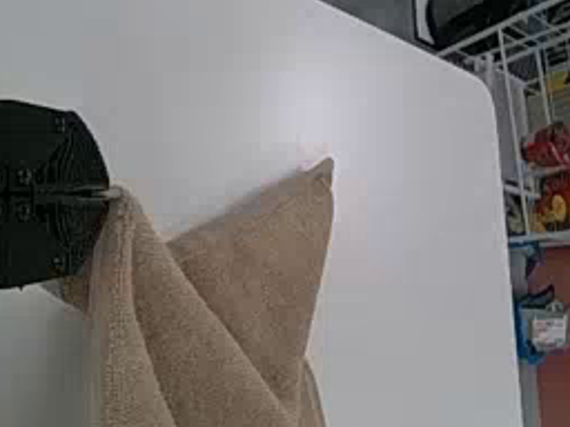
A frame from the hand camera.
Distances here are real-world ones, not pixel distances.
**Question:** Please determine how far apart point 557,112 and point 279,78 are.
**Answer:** About 211.6 centimetres.

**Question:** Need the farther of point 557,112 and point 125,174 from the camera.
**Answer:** Point 557,112.

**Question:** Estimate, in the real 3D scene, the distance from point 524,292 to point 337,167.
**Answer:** About 198.9 centimetres.

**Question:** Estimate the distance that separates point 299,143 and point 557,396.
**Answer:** About 229.9 centimetres.

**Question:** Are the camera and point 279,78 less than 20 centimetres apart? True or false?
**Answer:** False.

